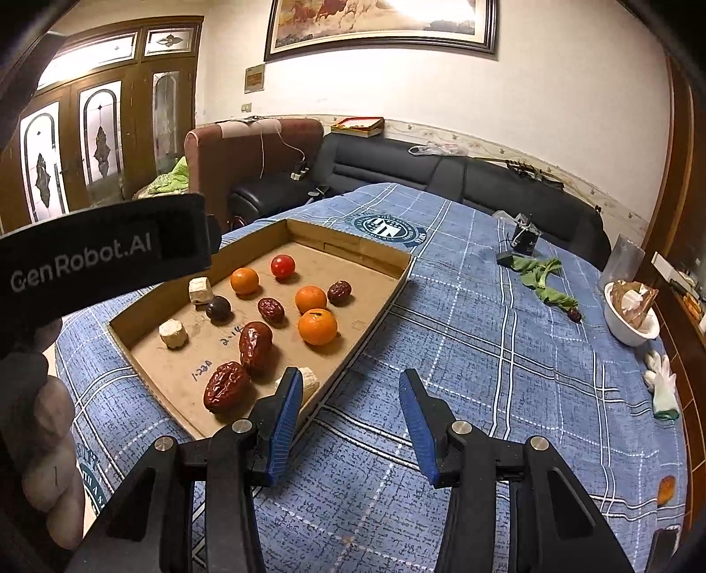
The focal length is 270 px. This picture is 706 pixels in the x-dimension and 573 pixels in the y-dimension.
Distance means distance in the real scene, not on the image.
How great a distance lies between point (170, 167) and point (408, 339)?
3.599 m

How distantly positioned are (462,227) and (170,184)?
2394 mm

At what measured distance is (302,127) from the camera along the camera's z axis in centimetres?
157.5

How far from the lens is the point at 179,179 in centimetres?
184.0

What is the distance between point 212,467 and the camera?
55mm

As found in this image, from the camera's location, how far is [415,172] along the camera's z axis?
1.316 m

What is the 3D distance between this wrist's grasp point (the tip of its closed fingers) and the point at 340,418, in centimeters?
8.7

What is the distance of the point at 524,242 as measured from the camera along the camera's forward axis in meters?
0.485

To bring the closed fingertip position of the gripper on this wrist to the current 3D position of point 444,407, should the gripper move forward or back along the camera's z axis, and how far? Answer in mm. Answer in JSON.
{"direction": "back", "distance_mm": 42}

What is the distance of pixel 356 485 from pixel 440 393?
112mm

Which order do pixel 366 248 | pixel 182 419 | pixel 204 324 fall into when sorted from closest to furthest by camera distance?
pixel 182 419 < pixel 204 324 < pixel 366 248

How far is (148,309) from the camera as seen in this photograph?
0.232m

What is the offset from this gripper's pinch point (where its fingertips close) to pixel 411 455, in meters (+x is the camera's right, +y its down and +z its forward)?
(0.045, 0.076, 0.045)

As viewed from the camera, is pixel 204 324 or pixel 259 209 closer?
pixel 204 324

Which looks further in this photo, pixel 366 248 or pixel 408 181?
pixel 408 181

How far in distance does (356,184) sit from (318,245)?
1.246 metres

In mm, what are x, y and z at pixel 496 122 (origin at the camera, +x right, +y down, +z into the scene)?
(843, -1040, 1122)

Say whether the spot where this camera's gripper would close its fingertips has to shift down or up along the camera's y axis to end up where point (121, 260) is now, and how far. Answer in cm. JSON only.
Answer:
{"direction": "up", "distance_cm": 4.7}

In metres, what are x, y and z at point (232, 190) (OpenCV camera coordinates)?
(-0.694, -0.679, 1.410)

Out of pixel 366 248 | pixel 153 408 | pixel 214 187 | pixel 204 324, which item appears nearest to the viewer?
pixel 153 408

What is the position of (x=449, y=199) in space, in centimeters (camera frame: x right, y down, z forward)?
(52.5, -54.8, 126.6)

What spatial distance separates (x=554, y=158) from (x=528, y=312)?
140.5 centimetres

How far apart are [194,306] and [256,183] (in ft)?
4.645

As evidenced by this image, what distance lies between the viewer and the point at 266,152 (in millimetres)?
1441

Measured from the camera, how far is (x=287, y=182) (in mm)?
1504

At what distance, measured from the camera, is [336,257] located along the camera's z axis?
0.383 m
